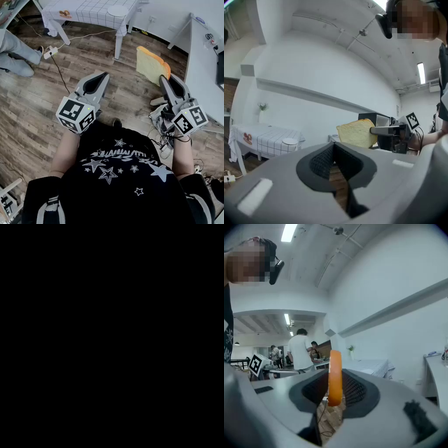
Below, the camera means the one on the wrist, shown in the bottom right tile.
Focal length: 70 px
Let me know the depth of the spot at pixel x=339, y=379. 9.5 cm.
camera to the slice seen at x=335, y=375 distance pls 9.5 cm.
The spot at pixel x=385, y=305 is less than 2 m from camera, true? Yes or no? Yes.
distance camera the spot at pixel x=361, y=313 108.5 cm.
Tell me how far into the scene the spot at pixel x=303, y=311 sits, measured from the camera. 160.5 cm.
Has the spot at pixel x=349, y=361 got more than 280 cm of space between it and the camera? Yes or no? No.
